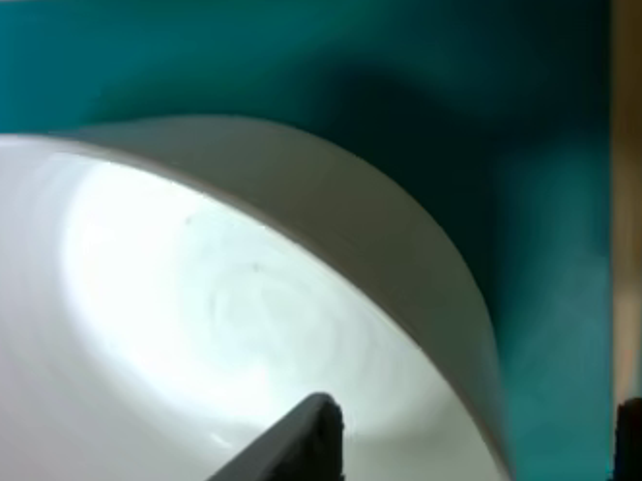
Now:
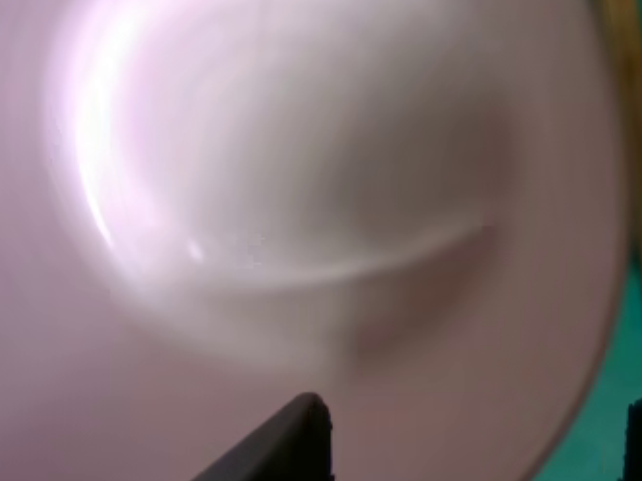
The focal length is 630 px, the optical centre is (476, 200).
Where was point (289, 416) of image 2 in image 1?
on the gripper
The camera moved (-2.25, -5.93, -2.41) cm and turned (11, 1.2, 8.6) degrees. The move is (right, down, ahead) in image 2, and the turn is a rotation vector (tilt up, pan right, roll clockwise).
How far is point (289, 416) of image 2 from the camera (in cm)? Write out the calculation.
In image 1: it moves with the camera, so can't triangulate
Depth by eye ≈ 8.4 cm
